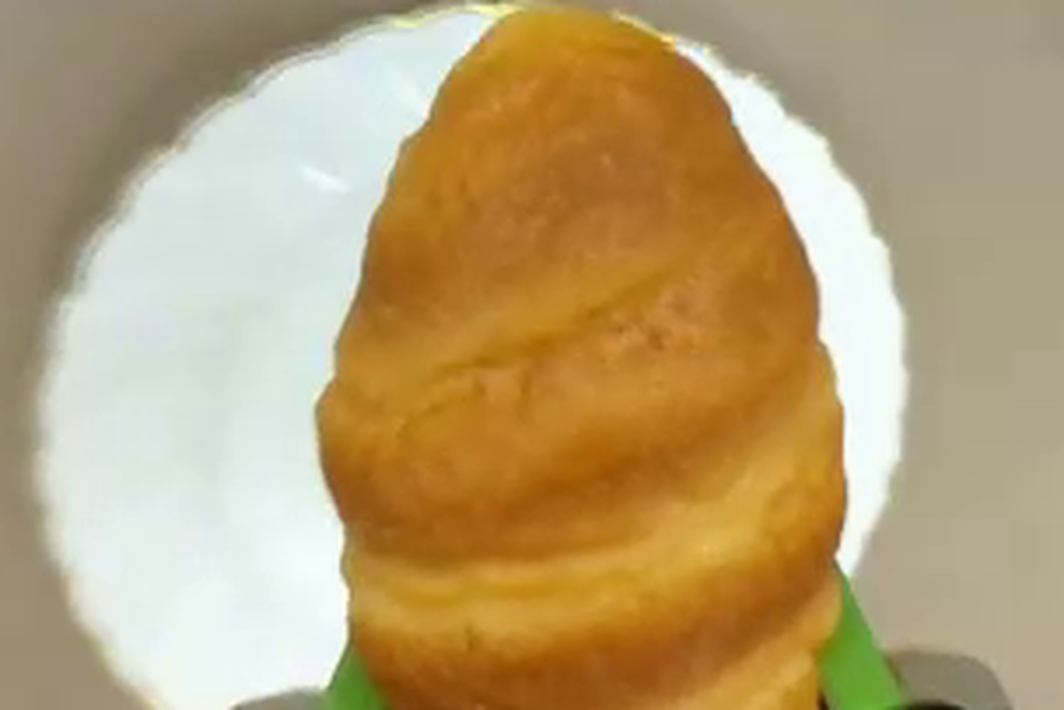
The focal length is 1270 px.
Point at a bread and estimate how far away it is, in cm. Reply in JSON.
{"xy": [582, 414], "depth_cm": 10.4}
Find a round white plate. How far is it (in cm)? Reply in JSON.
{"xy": [183, 501], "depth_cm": 30.2}
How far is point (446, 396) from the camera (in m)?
0.11
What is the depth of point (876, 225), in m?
0.33
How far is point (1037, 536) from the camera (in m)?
0.39
